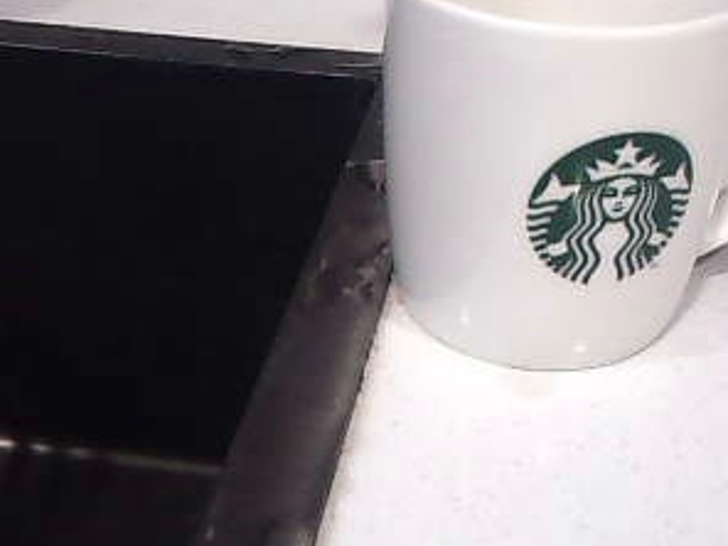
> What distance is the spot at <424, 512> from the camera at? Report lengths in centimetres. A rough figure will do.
24 cm
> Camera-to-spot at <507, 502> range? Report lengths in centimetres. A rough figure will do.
24 cm
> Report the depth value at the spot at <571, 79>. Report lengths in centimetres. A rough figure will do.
23 cm
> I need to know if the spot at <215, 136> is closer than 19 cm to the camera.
No
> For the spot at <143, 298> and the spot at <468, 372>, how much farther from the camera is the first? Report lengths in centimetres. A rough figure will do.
20 cm
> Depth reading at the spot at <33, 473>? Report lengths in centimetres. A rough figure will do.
52 cm
